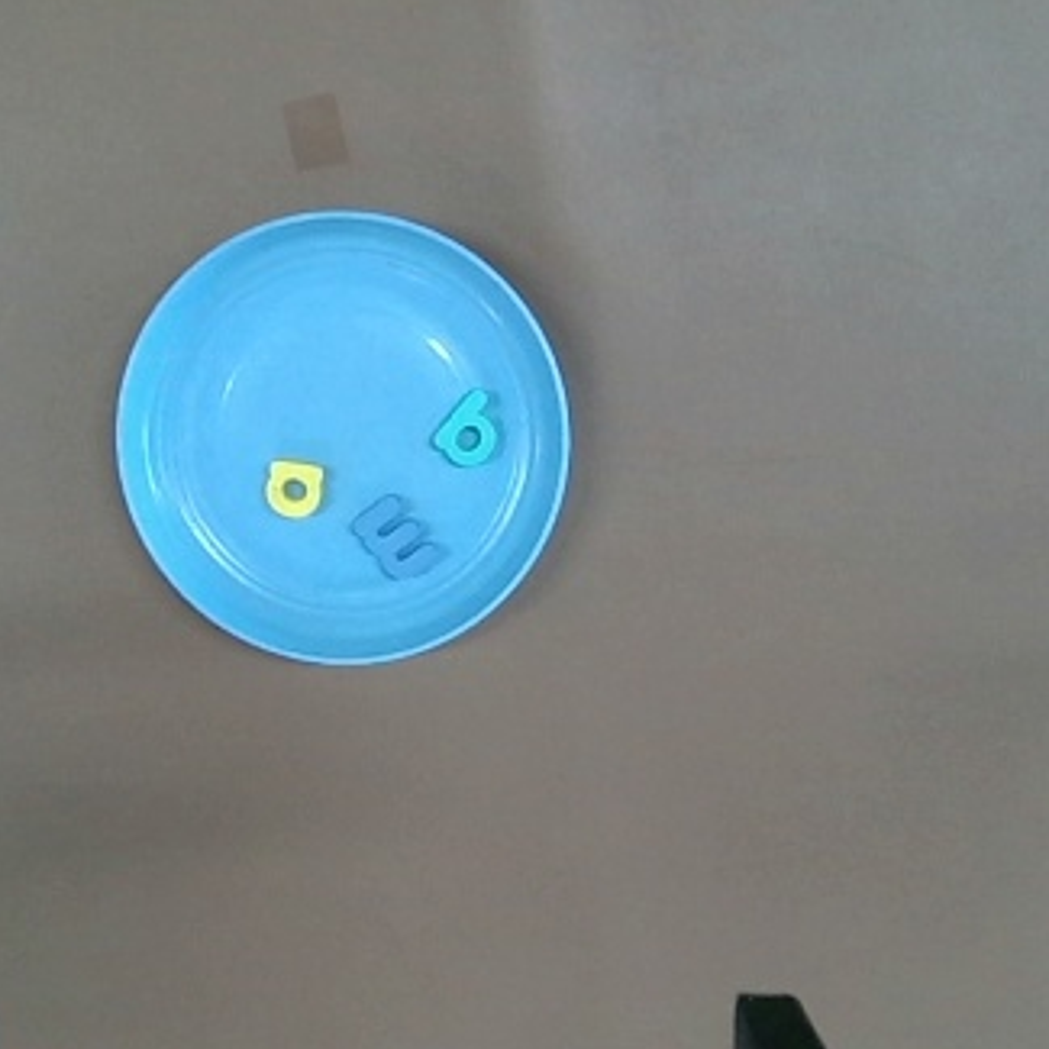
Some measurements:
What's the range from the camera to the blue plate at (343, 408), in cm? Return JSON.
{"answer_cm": 56.3}

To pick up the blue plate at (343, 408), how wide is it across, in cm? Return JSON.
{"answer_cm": 19.8}

